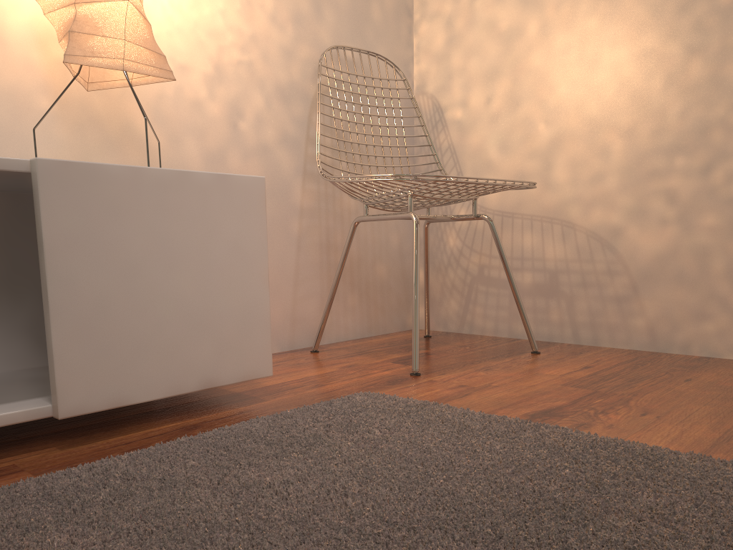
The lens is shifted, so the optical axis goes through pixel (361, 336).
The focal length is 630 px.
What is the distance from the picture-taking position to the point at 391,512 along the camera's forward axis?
0.69 meters

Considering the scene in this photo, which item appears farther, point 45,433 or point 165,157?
point 165,157

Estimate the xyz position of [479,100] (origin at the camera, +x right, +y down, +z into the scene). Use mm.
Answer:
(382, -761, 2040)

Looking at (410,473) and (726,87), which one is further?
(726,87)

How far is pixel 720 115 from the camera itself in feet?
5.19

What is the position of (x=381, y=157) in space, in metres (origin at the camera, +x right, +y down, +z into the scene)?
(0.07, -0.60, 2.12)

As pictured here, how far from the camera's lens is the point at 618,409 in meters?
1.16

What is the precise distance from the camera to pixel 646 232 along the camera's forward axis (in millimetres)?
1735

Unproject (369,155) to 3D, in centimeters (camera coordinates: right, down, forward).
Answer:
(2, -54, 189)

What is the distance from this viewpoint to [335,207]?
198 cm

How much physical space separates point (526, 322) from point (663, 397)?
55 cm

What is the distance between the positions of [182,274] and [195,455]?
36cm

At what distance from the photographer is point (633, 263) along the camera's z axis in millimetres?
1769

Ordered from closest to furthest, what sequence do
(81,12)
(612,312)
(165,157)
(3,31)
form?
(81,12)
(3,31)
(165,157)
(612,312)

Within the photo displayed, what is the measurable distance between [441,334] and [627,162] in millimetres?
790

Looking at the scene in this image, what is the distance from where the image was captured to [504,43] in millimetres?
1958

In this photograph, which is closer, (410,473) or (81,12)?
(410,473)

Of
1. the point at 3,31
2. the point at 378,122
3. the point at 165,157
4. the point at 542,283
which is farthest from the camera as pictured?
the point at 378,122

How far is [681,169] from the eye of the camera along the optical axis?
1.66 meters

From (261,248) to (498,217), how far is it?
3.48 feet

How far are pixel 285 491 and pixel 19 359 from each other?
2.68 ft

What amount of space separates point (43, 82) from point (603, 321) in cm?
155

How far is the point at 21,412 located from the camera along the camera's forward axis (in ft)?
3.13
